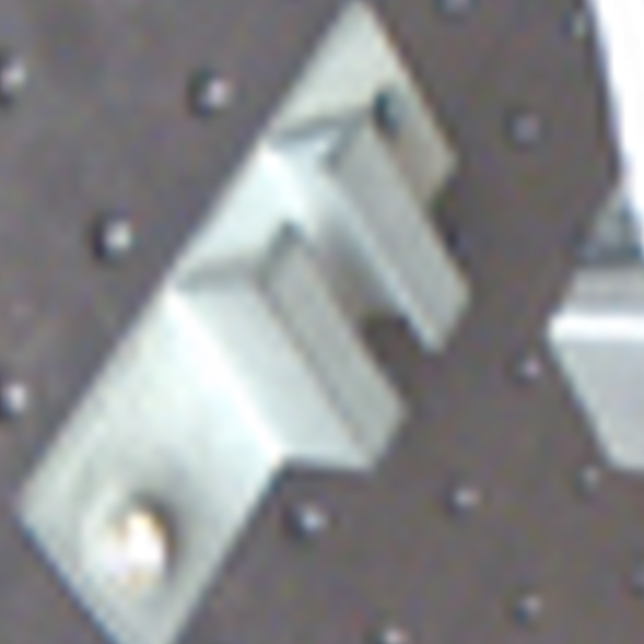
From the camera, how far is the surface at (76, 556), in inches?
7.1in.
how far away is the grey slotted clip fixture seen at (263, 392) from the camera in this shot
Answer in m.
0.193m.
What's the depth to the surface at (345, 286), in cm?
20.6cm.
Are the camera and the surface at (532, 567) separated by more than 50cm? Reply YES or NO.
NO.
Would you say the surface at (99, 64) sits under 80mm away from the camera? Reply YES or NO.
NO.
